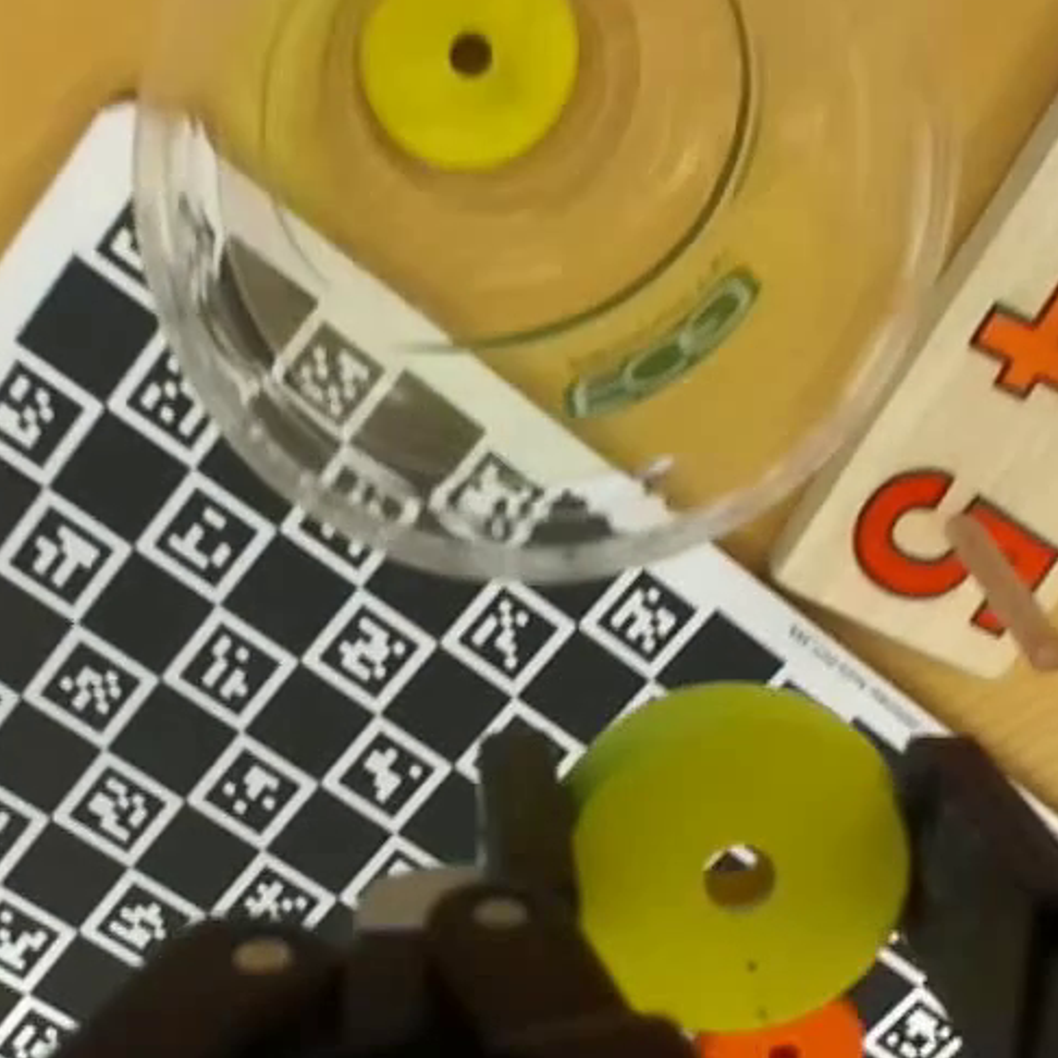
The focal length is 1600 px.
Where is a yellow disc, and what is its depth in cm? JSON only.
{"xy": [473, 40], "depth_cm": 27.4}
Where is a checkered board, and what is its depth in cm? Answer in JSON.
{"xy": [96, 715], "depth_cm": 32.4}
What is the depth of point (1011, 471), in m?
0.305
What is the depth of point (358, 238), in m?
0.294
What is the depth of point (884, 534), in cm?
31.1
